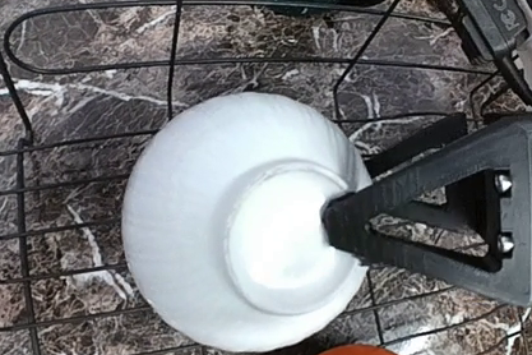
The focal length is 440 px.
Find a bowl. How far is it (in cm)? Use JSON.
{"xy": [230, 256], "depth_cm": 14.5}
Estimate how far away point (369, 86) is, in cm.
35.5
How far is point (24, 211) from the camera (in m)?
0.22
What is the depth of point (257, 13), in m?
0.33
